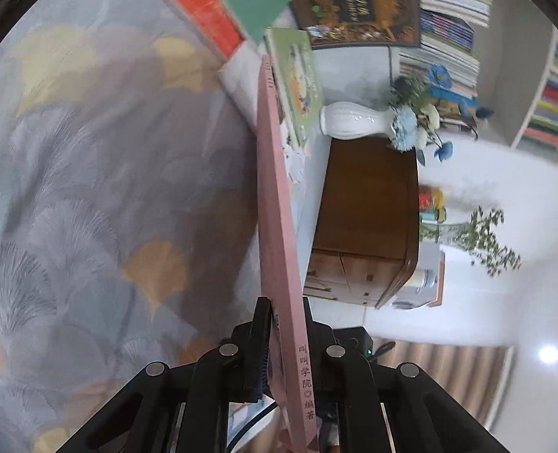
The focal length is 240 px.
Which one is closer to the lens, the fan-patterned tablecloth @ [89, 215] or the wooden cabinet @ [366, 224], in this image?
the fan-patterned tablecloth
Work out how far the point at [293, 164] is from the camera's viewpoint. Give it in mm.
about 321 mm
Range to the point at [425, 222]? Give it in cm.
about 82.1 cm
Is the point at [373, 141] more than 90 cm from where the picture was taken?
no
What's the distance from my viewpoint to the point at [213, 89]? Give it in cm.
about 16.0 cm
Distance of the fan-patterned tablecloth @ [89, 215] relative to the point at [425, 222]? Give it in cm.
about 99.1 cm
